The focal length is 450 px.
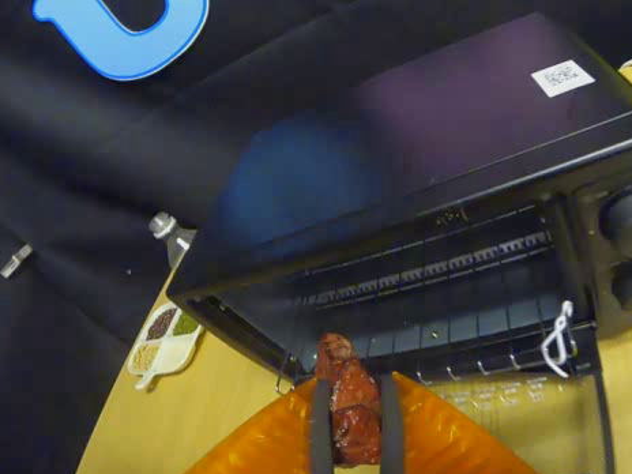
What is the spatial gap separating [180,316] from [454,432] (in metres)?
0.569

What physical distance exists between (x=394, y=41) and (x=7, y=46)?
0.756 metres

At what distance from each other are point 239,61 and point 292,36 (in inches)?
4.00

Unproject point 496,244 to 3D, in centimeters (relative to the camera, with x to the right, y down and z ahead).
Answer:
(14.9, 0.9, 34.8)

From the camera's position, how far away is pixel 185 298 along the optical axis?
0.301 m

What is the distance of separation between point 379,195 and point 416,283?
17.8cm

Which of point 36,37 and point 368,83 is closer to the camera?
point 368,83

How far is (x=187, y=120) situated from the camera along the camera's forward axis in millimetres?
750

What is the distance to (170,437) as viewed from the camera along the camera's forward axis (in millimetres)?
467

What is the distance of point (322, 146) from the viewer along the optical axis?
0.320m

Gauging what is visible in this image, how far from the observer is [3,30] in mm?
630

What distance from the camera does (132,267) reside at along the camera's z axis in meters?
0.946

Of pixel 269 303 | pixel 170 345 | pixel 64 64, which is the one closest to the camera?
pixel 269 303

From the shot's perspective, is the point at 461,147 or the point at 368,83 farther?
the point at 368,83

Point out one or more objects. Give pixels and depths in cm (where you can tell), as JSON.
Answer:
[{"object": "toaster oven", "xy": [447, 213], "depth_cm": 20.0}, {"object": "white sticker", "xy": [563, 78], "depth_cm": 21.1}, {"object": "small divided dish", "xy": [165, 339], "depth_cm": 60.0}, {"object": "food", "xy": [354, 402]}, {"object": "rack", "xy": [447, 293], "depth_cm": 37.2}]

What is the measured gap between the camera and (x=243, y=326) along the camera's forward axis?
33.2cm

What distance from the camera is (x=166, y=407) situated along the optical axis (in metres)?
0.512

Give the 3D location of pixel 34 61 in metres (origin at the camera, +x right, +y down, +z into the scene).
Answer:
(-0.561, -0.372, 0.680)
